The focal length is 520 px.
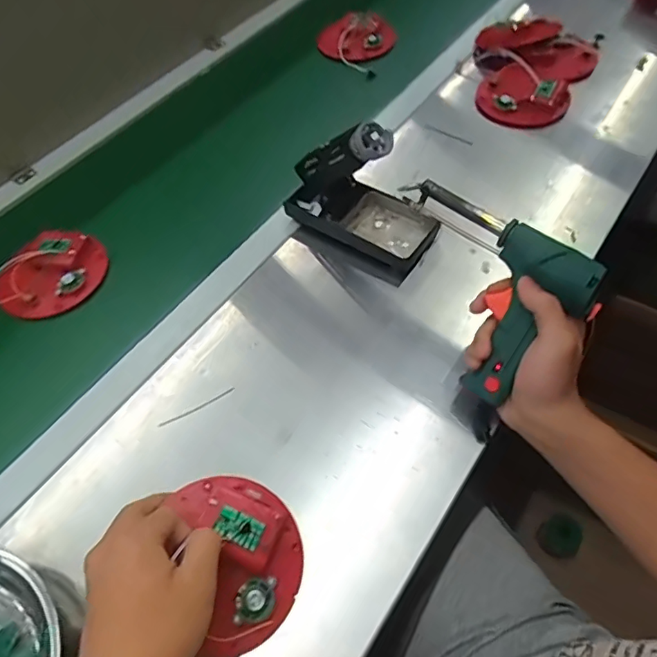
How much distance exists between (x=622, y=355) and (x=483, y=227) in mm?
596

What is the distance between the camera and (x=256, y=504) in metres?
0.40

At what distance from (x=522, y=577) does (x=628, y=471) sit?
0.589 feet

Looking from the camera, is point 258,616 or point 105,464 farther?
point 105,464

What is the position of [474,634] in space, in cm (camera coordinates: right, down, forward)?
(13.6, 28.5, 48.1)

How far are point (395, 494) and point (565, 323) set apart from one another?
195 millimetres

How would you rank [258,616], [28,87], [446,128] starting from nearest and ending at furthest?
[258,616]
[446,128]
[28,87]

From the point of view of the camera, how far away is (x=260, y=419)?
47.3 cm

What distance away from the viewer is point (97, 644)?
29.0 cm

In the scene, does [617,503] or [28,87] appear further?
[28,87]

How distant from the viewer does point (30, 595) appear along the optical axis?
378 millimetres

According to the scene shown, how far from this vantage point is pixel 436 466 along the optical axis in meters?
0.44

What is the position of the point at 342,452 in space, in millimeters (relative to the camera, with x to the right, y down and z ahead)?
(12, 109, 451)

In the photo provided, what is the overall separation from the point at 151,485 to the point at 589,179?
0.57m

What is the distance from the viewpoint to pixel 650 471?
0.40 m

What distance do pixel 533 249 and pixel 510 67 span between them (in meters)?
0.44

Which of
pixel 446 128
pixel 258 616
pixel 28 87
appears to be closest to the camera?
pixel 258 616

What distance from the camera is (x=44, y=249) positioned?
1.958ft

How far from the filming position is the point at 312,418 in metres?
0.47

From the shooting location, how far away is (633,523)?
1.315 feet

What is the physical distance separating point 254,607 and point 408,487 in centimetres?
15.2

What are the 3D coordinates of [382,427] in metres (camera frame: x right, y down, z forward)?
(0.049, 0.089, 0.462)

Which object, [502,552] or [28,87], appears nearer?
[502,552]
